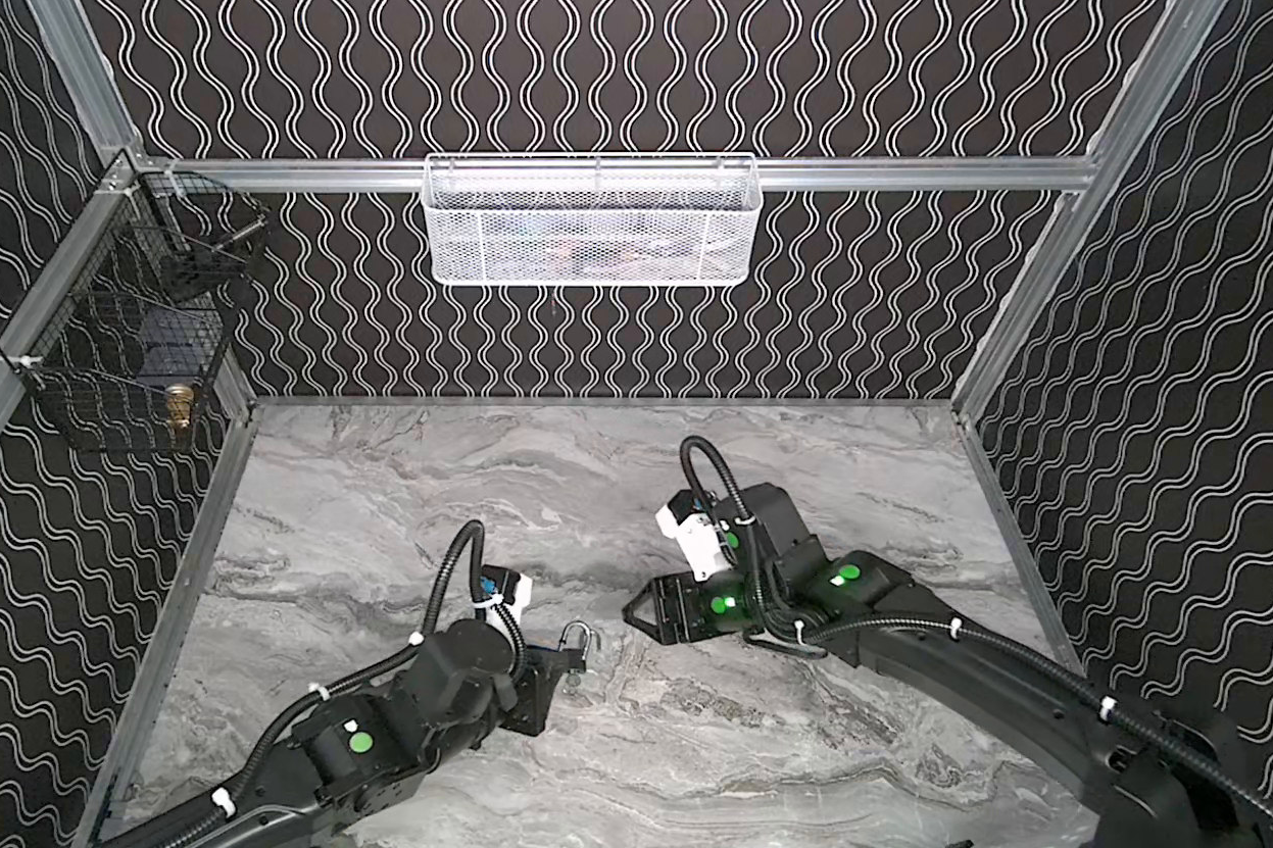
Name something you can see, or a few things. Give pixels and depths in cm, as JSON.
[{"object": "white wire mesh basket", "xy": [592, 207], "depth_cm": 60.2}, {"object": "black wire basket", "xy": [153, 289], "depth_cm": 101.5}, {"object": "brass padlock in basket", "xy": [180, 396], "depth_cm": 82.8}]
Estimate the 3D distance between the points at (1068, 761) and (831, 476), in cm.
71.2
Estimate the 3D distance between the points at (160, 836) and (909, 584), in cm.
54.5
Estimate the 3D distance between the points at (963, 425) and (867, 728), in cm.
60.0
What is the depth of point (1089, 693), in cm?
46.7
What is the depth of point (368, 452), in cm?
115.6
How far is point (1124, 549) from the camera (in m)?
0.910
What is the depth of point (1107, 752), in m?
0.441
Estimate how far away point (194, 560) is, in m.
1.094
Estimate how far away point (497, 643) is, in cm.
59.6
